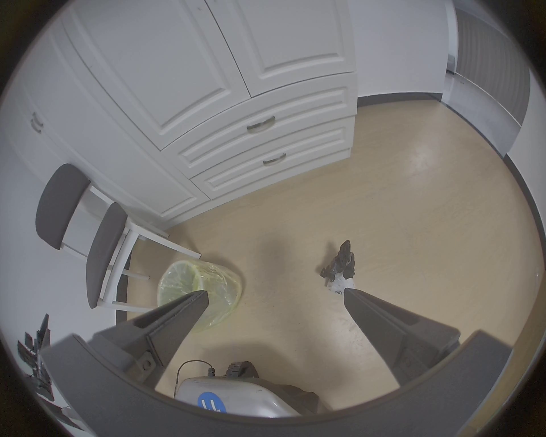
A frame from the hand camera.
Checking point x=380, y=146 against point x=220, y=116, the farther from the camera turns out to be point x=380, y=146.
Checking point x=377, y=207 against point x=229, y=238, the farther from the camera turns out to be point x=229, y=238.
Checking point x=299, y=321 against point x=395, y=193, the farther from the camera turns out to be point x=395, y=193.
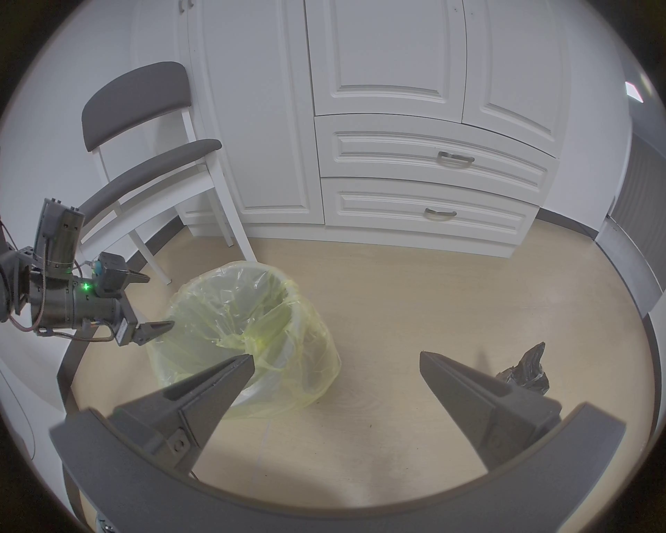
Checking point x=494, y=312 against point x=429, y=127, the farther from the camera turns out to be point x=494, y=312.
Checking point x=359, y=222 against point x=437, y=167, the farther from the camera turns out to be point x=359, y=222.
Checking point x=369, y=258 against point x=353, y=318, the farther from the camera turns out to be point x=369, y=258.
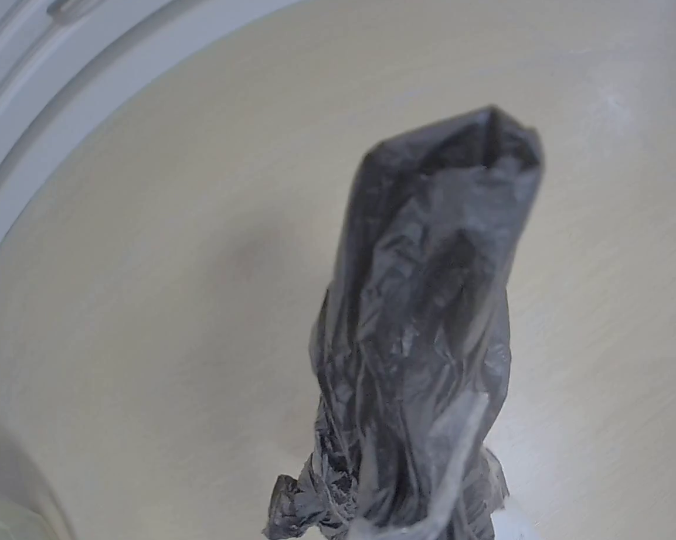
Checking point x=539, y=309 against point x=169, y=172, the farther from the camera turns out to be point x=169, y=172.
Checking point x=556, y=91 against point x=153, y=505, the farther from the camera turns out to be point x=556, y=91.
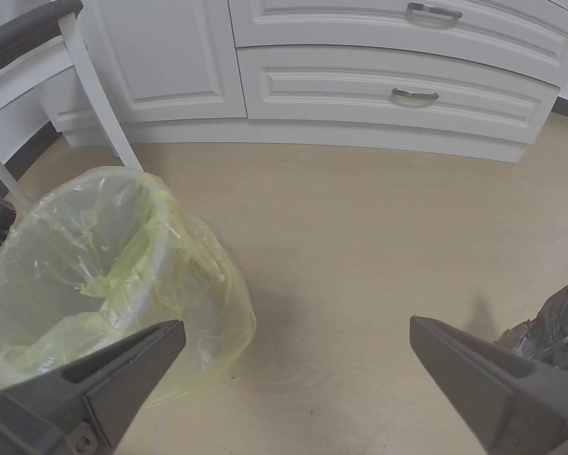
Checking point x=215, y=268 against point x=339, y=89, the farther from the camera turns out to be point x=339, y=89.
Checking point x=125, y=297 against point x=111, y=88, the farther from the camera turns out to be point x=111, y=88.
